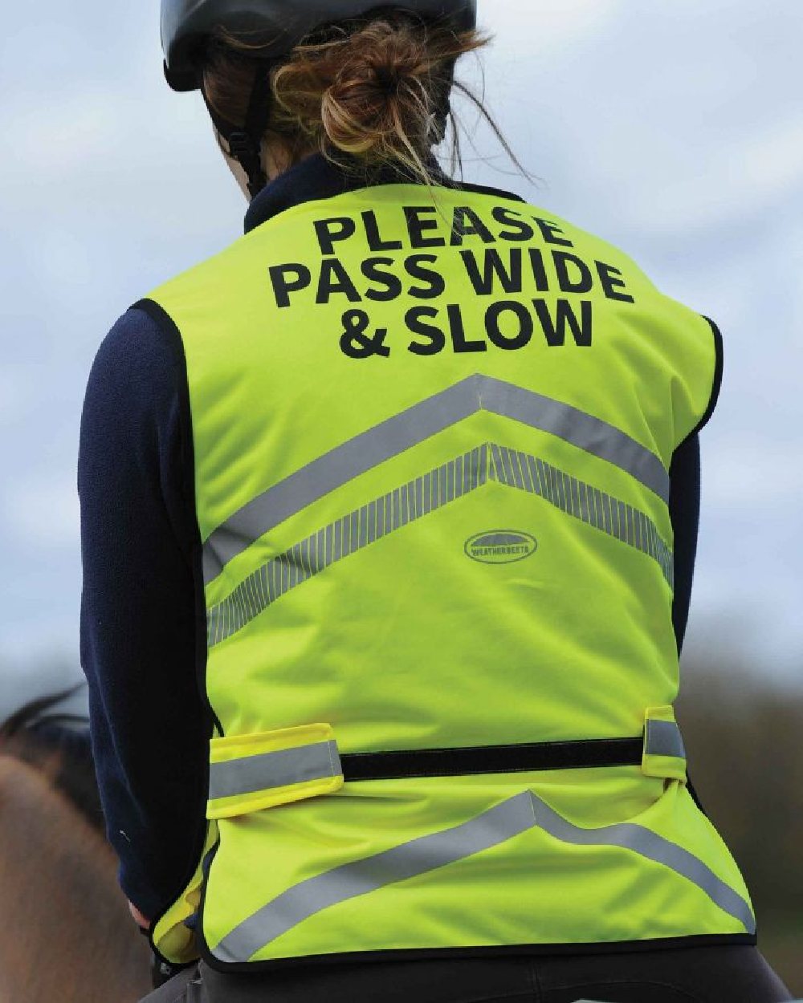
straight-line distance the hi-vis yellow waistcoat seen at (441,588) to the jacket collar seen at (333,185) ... 0.4 metres
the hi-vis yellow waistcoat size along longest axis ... 0.6 metres
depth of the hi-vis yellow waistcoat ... 1.5 metres
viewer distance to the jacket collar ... 1.7 metres
